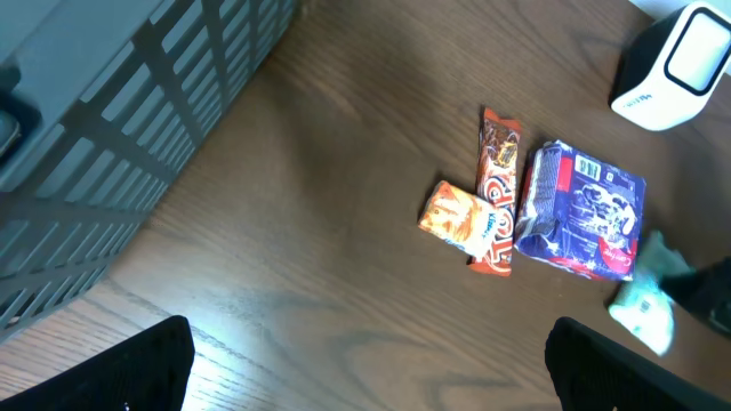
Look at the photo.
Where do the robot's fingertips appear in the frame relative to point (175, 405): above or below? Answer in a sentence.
In the frame, the robot's fingertips are above point (175, 405).

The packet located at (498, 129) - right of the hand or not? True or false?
True

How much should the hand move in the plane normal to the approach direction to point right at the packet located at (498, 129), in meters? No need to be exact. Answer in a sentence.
Aligning the claw with the packet located at (498, 129) in the gripper's own frame takes 0.14 meters right and 0.03 meters down.

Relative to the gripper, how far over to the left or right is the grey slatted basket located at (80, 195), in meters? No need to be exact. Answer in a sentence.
Measured left/right from the fingertips, the grey slatted basket located at (80, 195) sits 0.13 meters left.

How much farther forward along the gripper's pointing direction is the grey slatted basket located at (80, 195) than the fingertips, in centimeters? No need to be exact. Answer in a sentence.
The fingertips would come level with the grey slatted basket located at (80, 195) after a forward move of 9 centimeters.

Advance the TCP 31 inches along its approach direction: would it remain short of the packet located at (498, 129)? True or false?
False

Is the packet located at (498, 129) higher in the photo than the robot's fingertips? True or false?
True.

